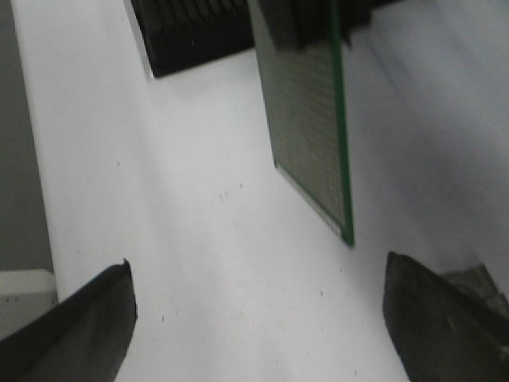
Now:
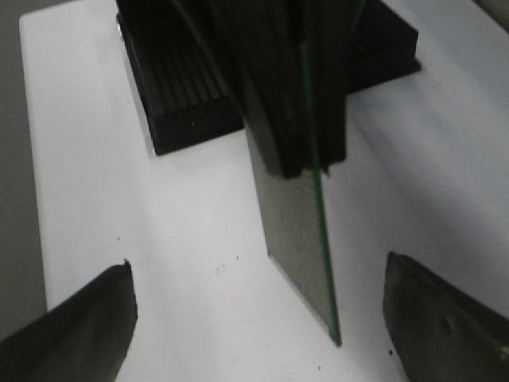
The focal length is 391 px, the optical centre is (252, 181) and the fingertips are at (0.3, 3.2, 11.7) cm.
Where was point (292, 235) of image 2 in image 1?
[303, 132]
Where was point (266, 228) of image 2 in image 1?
[273, 131]
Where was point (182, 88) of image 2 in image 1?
[180, 2]
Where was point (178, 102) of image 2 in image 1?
[176, 16]
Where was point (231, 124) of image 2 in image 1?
[234, 44]
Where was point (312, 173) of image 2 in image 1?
[330, 43]
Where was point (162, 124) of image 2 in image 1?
[159, 42]
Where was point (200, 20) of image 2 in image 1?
out of view
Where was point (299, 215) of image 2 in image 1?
[313, 102]
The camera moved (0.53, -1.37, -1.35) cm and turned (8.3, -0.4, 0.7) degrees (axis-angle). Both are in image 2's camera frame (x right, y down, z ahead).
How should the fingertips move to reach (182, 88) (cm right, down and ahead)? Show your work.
In image 1: (180, 2)
Lens distortion: small
With the camera's turn undone = (180, 2) rotated by (-8.3, 0.4, -0.7) degrees = (185, 68)
Shift in y = 68 - 88 = -20 px
Pixels from centre = 68 - 181 = -113 px
Depth = (focal length × move down - pixels from centre × move ahead) / shift = (391 × (-1.37) - (-113) × (-1.35)) / (-20) = (-535.67 - 152.55) / (-20) = -688.22 / (-20) = 34.4 cm
Right of the camera = (x - centre x) × depth / focal length = (182 - 252) × 34.4 / 391 = -6.2 cm
Down from the camera = (y - centre y) × depth / focal length = (88 - 181) × 34.4 / 391 = -8.2 cm
Offset = (right, down, depth) - fingertips = (-6.2, -8.2, 34.4) - (0.3, 3.2, 11.7) = (-6.5, -11.4, 22.7) cm
Between the fingers? no
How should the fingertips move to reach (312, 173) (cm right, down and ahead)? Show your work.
In image 1: (330, 43)
Lens distortion: small
With the camera's turn undone = (330, 43) rotated by (-8.3, 0.4, -0.7) degrees = (328, 103)
Shift in y = 103 - 173 = -70 px
Pixels from centre = 103 - 181 = -78 px
Depth = (focal length × move down - pixels from centre × move ahead) / shift = (391 × (-1.37) - (-78) × (-1.35)) / (-70) = (-535.67 - 105.3) / (-70) = -640.97 / (-70) = 9.2 cm
Right of the camera = (x - centre x) × depth / focal length = (312 - 252) × 9.2 / 391 = 1.4 cm
Down from the camera = (y - centre y) × depth / focal length = (173 - 181) × 9.2 / 391 = -0.2 cm
Offset = (right, down, depth) - fingertips = (1.4, -0.2, 9.2) - (0.3, 3.2, 11.7) = (1.1, -3.4, -2.5) cm
Between the fingers? no
